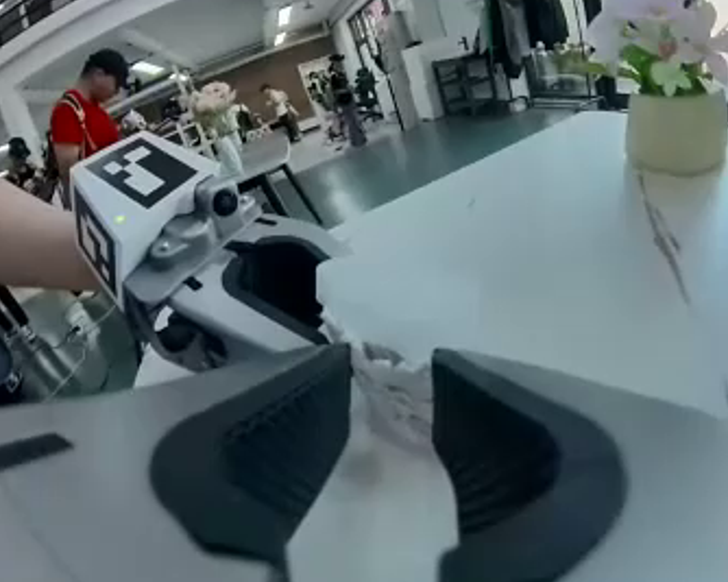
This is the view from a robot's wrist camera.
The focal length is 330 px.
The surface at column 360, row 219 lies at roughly 0.40 meters from the camera.
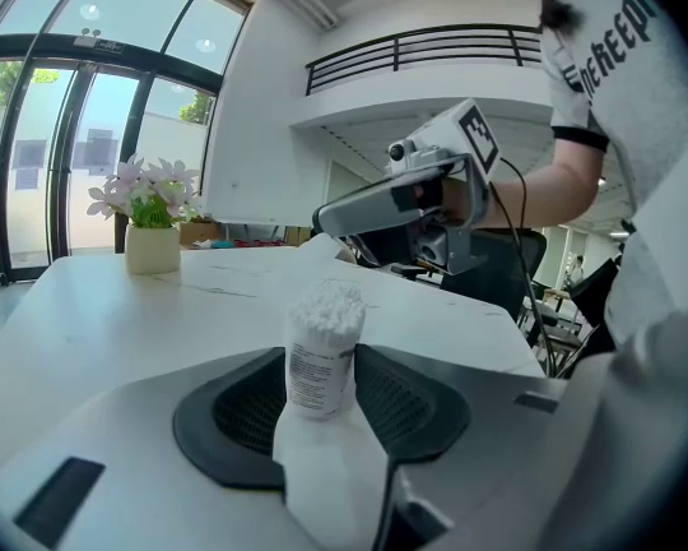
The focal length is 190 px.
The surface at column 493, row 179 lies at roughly 0.14 meters from the camera.
